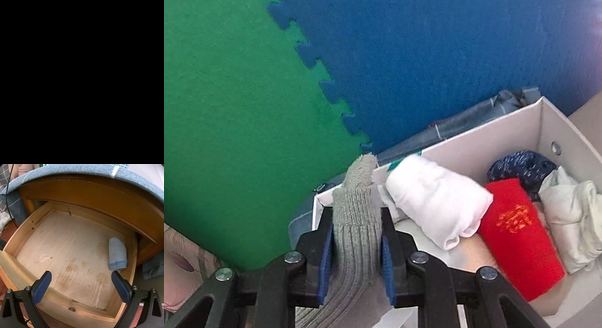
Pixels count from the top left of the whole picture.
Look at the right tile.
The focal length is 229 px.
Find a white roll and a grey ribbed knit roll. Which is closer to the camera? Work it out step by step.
White roll: at (437, 204), depth ≈ 17.8 cm
Grey ribbed knit roll: at (355, 252), depth ≈ 9.1 cm
Comparison: 9.1 < 17.8
Closer: grey ribbed knit roll
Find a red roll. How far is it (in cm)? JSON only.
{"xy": [519, 229], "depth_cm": 14.6}
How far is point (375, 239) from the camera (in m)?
0.093
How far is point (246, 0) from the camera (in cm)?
22.3
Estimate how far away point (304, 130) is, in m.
0.371
